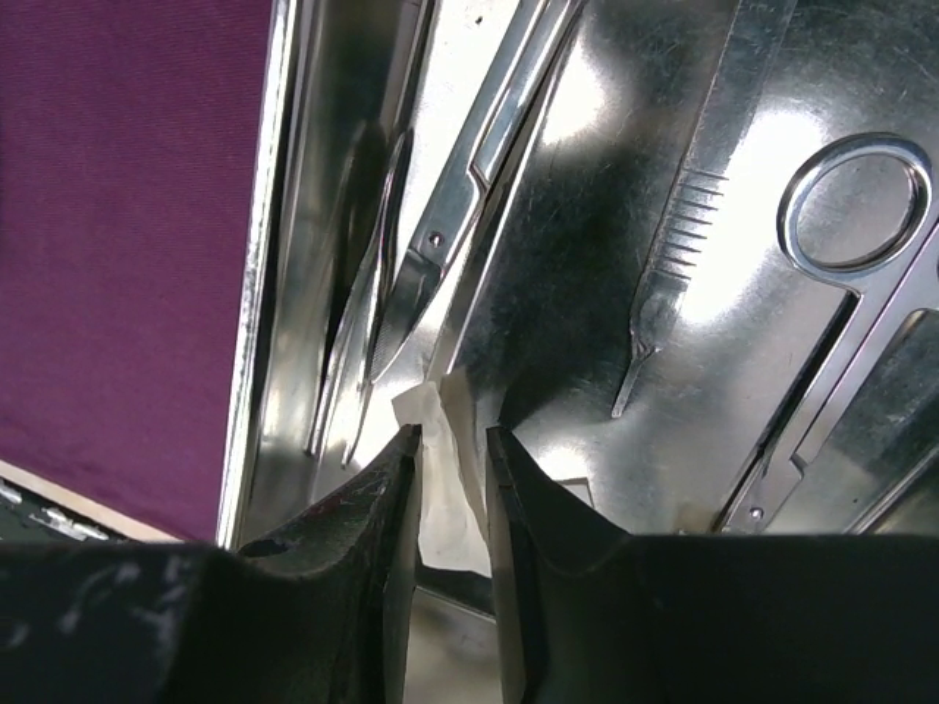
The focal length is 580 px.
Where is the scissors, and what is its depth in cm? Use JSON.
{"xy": [539, 22], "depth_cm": 10.9}
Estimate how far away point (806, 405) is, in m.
0.132
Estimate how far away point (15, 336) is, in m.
0.181
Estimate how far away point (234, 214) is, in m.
0.144
